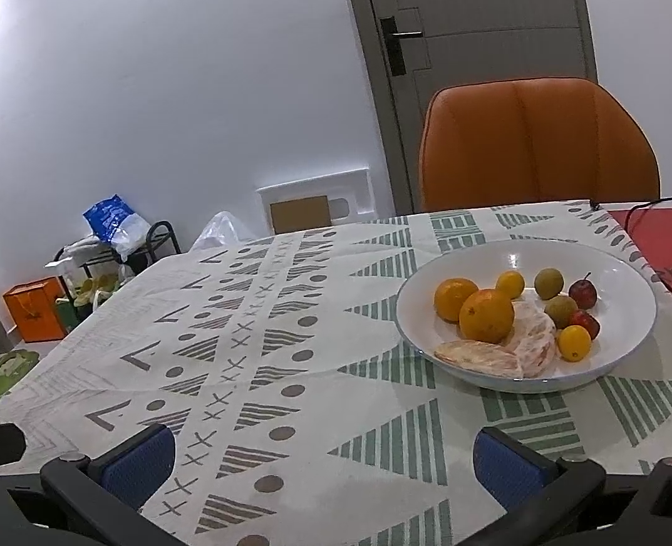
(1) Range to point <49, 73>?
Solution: 70.6 in
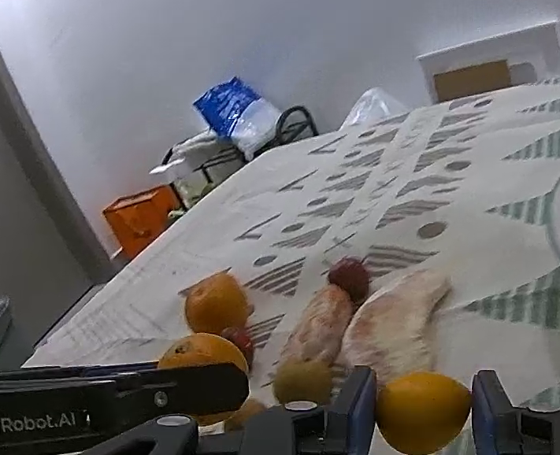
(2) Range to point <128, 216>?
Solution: 106.1 in
